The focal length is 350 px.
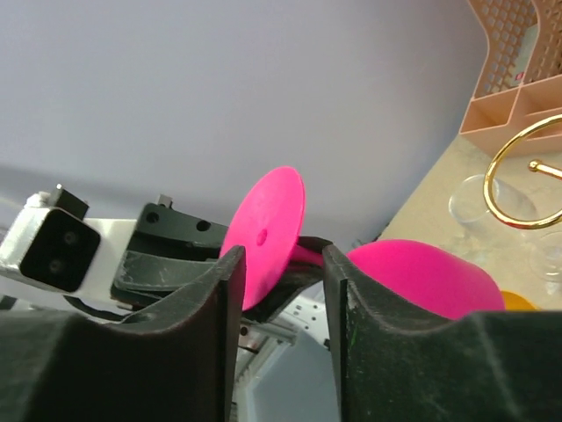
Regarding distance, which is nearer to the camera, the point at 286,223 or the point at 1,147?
the point at 286,223

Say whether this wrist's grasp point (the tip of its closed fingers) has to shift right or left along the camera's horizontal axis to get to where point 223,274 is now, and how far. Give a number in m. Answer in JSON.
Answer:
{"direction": "left", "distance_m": 0.019}

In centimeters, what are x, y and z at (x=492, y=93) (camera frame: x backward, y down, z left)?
(-56.3, -20.1, -33.9)

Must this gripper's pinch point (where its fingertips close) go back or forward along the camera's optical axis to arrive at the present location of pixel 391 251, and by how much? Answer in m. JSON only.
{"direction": "forward", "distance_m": 0.049}

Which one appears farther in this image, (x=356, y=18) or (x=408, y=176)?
(x=408, y=176)

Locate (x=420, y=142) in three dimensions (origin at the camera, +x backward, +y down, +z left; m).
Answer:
(-0.720, -0.153, -0.279)

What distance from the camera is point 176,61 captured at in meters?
0.60

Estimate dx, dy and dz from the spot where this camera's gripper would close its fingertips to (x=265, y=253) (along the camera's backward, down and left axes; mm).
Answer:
(-4, 1, 8)

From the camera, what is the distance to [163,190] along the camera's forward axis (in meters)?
0.72

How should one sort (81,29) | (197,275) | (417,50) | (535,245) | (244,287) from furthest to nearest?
(417,50) > (81,29) > (535,245) > (197,275) > (244,287)

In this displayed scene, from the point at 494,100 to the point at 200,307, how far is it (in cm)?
60.3

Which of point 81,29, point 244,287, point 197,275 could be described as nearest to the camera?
point 244,287

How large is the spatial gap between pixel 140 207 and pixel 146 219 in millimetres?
567

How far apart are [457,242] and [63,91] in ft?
2.44

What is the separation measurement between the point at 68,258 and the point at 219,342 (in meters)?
0.16

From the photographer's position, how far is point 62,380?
0.04m

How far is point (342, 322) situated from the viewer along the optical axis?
0.10m

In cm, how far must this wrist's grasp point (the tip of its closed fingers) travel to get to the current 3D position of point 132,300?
11.6

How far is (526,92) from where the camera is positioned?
487 millimetres

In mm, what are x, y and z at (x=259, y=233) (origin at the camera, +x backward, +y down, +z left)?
(-168, 9, 13)

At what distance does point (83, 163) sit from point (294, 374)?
668 millimetres

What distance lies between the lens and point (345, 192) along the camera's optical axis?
756mm

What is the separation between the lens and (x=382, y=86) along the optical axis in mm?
657

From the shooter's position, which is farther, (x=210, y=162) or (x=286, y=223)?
(x=210, y=162)

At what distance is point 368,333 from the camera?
71 mm

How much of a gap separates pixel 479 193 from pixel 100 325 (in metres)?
0.40

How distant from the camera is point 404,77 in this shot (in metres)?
0.66
